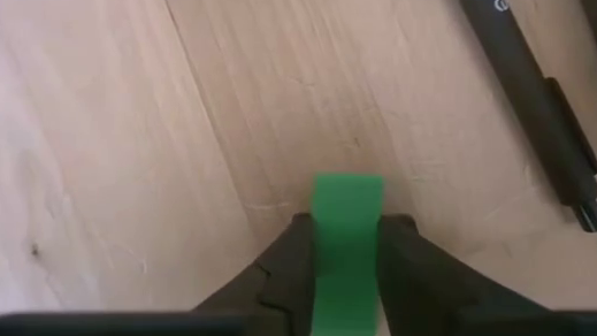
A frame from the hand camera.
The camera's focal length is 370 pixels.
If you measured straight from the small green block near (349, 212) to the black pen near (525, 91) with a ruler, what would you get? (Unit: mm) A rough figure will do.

48mm

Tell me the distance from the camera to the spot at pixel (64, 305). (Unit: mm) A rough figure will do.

96mm

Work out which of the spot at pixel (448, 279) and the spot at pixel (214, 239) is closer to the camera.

the spot at pixel (448, 279)

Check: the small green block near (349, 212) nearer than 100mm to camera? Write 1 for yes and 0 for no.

1

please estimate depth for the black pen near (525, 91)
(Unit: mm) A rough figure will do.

81mm

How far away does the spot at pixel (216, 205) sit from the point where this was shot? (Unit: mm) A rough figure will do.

92mm

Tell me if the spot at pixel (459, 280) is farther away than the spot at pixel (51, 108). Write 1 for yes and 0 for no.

0

